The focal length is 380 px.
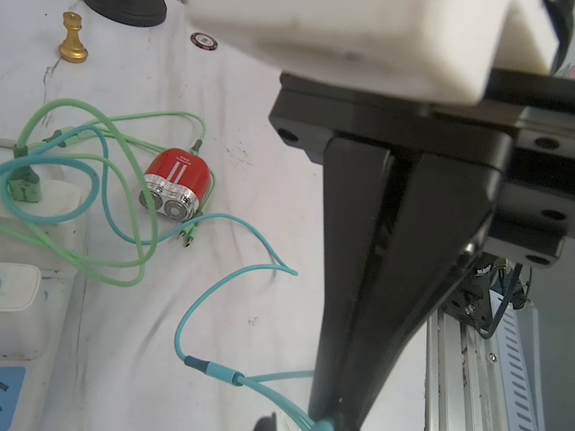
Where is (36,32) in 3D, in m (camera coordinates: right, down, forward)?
(-0.292, -0.199, 0.464)

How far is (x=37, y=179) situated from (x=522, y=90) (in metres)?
0.243

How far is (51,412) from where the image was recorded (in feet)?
0.795

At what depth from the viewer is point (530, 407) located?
14.68 inches

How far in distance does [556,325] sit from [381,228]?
0.509m

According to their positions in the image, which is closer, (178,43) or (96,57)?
(96,57)

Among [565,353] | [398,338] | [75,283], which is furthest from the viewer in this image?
[565,353]

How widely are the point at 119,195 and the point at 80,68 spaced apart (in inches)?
7.32

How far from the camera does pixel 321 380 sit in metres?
0.105

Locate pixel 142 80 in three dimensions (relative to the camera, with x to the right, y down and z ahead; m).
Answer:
(-0.176, -0.156, 0.481)

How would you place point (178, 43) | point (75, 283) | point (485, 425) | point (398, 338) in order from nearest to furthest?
point (398, 338) → point (75, 283) → point (485, 425) → point (178, 43)

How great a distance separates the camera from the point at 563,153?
90 millimetres

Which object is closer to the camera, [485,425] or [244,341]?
[244,341]

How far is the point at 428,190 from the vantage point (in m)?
0.092

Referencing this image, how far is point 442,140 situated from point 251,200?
33.6cm

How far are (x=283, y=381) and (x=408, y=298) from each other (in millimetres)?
239

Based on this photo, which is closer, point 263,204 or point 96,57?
point 263,204

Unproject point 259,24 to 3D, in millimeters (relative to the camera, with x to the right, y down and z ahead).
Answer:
(-3, -21, 44)

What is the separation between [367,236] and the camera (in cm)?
9.9

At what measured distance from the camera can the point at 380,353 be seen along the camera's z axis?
0.097m

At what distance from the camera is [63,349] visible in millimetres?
266

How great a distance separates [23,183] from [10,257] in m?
0.045

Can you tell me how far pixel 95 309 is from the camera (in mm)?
291
